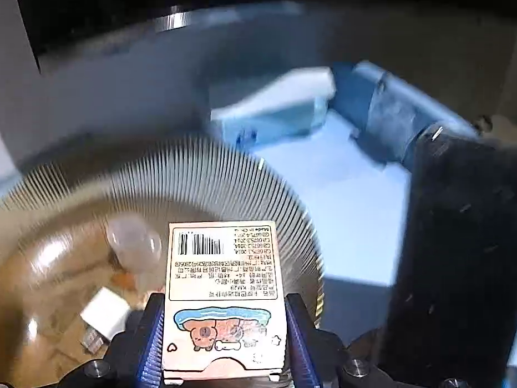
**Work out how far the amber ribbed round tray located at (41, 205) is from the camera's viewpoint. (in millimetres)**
271 millimetres

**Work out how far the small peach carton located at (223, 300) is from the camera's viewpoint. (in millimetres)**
107 millimetres

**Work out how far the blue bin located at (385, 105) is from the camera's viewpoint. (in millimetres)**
338 millimetres

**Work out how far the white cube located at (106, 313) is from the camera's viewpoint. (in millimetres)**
222 millimetres

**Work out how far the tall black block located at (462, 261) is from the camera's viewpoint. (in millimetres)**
127 millimetres

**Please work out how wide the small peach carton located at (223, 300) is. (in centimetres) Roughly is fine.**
4 centimetres

